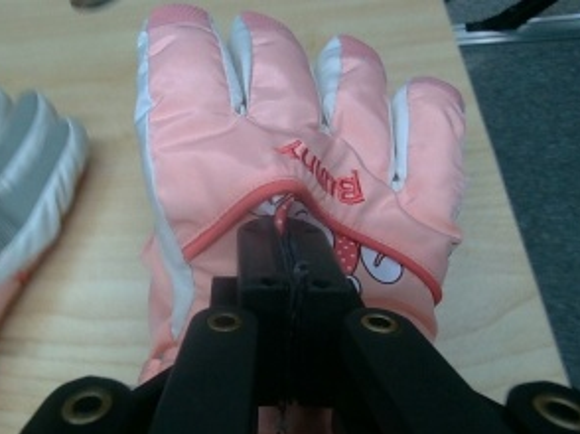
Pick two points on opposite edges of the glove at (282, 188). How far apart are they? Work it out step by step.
Physical size ~ 9.4 cm
Edge pixels: (149, 193), (462, 183)
Apparent size = sqrt((462 - 149)**2 + (193 - 183)**2) = 313 px
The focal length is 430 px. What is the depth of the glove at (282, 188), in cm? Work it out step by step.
Distance from the camera = focal length * physical size / apparent size = 430 * 9.4 / 313 = 12.9 cm
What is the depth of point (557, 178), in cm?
87.7
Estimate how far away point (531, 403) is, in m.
0.056
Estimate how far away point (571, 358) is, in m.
0.713
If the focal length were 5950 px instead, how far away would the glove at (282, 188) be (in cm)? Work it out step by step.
Distance from the camera = focal length * physical size / apparent size = 5950 * 9.4 / 313 = 178.7 cm
